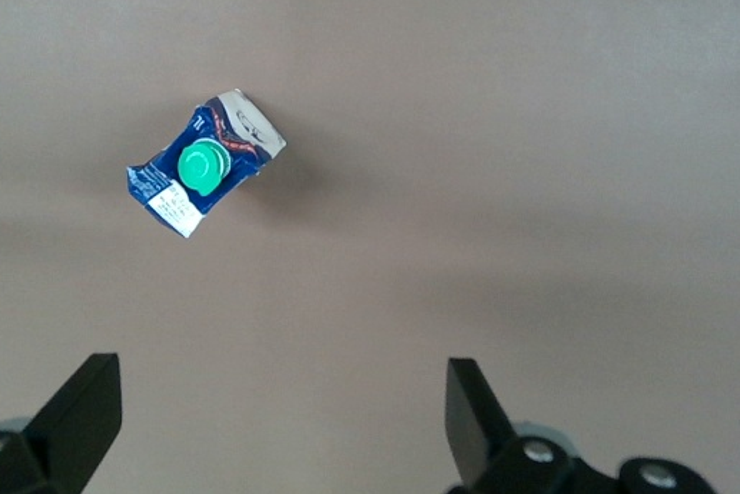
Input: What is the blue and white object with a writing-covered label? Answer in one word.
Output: Carton
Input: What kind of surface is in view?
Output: It is a plain, smooth, greyish-beige surface.
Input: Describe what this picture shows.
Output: A blue and white carton with a green cap is seen from above on a plain greyish-beige surface, with two black gripper fingers at the bottom edge.
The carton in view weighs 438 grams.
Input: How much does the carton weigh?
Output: 438 grams
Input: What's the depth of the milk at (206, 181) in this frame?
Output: 36.0 cm
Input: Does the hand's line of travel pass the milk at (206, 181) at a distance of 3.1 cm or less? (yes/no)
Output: no
